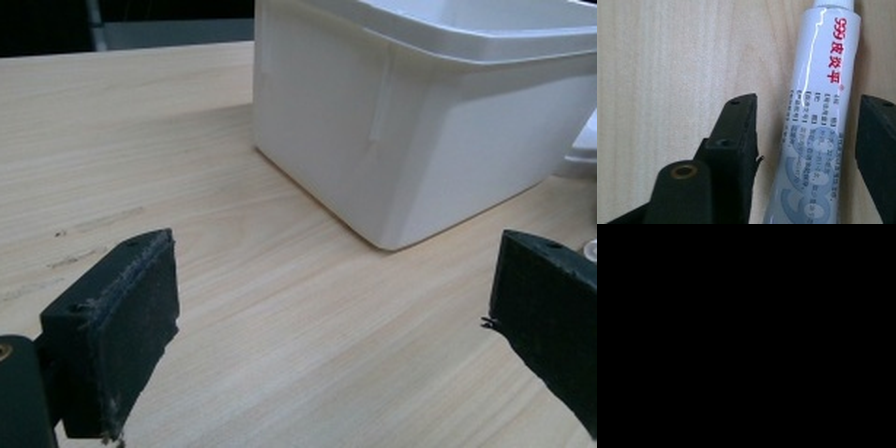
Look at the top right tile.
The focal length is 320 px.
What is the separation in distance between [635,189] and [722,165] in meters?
0.071

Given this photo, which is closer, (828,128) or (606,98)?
(828,128)

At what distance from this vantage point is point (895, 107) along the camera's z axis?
0.082m

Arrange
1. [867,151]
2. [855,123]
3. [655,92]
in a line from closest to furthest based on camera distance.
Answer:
[867,151] → [855,123] → [655,92]

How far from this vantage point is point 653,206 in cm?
6.0

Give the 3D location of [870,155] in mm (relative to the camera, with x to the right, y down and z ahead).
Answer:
(33, 12, 83)

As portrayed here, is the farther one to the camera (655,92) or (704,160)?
(655,92)

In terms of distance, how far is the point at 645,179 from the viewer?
0.421 feet

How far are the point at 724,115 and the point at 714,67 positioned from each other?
5.0 cm

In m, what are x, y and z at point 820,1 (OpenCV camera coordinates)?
(0.026, -0.039, 0.108)

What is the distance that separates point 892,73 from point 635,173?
107 mm

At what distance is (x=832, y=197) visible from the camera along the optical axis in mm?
97

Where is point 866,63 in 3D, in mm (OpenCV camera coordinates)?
(47, -19, 119)

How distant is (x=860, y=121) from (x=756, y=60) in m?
0.053

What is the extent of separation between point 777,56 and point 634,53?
0.061m

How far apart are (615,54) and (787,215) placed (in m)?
0.098

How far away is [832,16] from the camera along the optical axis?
4.06 inches

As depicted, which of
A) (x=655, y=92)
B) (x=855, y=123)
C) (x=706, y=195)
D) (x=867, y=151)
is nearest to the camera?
(x=706, y=195)

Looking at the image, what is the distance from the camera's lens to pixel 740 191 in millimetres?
74

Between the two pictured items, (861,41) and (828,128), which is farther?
(861,41)

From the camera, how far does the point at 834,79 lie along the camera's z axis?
10.0 cm

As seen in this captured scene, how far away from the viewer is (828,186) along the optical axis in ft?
0.317

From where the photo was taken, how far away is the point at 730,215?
0.247ft
